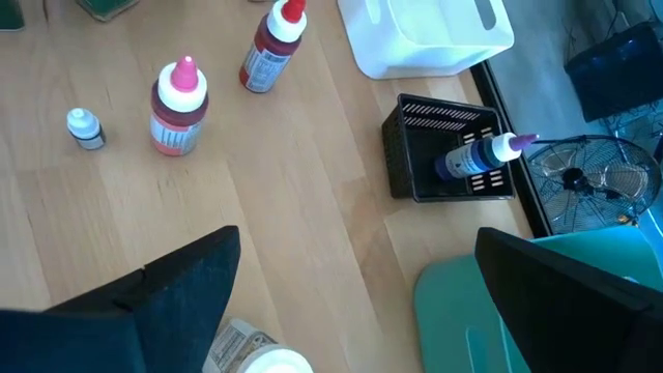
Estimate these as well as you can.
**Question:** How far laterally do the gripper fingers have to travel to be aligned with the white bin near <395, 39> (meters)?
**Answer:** 0.053 meters right.

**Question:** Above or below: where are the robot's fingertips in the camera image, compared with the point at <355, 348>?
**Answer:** Above.

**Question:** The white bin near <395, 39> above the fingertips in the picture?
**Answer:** Yes.

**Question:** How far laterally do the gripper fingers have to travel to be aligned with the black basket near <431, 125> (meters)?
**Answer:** 0.112 meters right.

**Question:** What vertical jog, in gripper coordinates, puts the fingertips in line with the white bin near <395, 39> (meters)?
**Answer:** 0.073 meters up.

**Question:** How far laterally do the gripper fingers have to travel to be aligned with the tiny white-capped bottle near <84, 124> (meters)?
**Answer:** 0.175 meters left.

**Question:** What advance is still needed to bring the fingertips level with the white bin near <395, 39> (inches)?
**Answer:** 10.5 inches.

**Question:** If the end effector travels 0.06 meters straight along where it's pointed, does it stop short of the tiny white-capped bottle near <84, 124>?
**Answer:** Yes.

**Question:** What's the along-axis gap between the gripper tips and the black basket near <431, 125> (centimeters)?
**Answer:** 31.5 centimeters.

